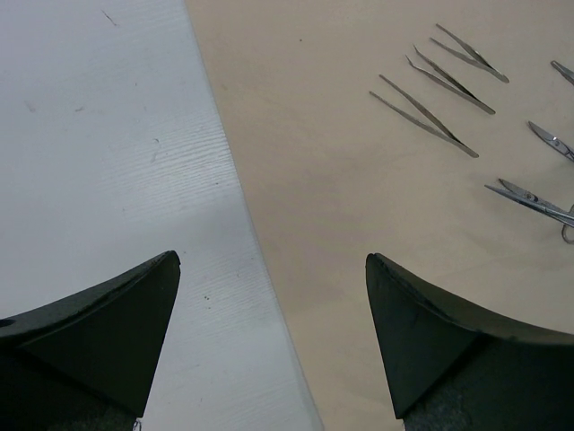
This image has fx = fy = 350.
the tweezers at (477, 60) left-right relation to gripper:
Right.
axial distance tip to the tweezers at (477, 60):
29 centimetres.
